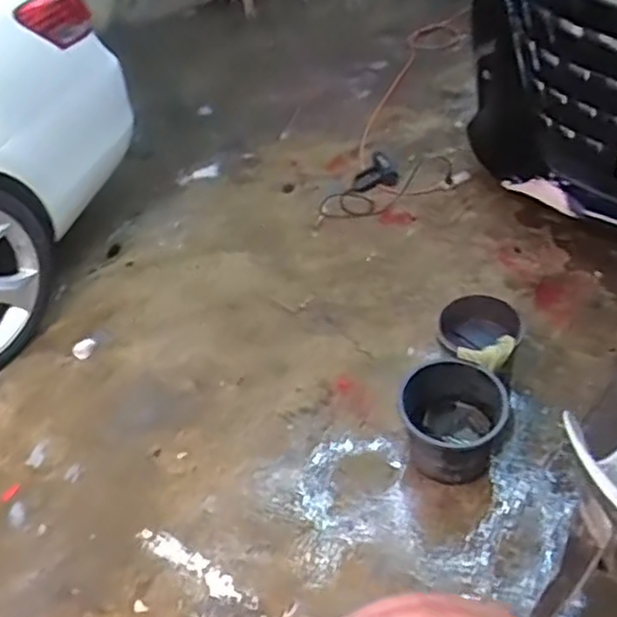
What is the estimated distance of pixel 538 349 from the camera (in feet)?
6.621

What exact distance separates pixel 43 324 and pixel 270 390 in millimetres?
914

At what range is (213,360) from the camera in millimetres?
2188

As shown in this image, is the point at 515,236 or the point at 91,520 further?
the point at 515,236

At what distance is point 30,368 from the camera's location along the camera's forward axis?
218.0cm

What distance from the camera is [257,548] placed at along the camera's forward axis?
5.619ft

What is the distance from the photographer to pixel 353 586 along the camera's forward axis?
63.01 inches

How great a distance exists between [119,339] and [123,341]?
0.017 metres

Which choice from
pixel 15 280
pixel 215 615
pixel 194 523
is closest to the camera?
pixel 215 615

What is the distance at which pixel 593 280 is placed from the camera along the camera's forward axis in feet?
6.739

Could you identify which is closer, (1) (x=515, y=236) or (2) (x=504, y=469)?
(2) (x=504, y=469)

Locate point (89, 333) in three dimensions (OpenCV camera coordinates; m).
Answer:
(-0.783, 0.090, 2.424)

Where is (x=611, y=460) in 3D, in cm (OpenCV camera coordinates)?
(56.4, 28.3, 125.5)

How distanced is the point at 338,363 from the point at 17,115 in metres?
1.228

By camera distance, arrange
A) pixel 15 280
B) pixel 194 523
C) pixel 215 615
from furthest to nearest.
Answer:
1. pixel 15 280
2. pixel 194 523
3. pixel 215 615

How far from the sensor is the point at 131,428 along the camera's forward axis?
6.462ft

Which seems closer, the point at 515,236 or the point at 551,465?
the point at 551,465

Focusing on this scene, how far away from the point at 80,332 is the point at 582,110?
69.75 inches

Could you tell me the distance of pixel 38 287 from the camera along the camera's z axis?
7.615 ft

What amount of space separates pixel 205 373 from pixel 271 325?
0.870ft

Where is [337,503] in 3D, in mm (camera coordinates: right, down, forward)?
(75, 511, 1768)

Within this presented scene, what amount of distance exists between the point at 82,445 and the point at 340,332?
2.792 ft

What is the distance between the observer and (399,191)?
8.502ft
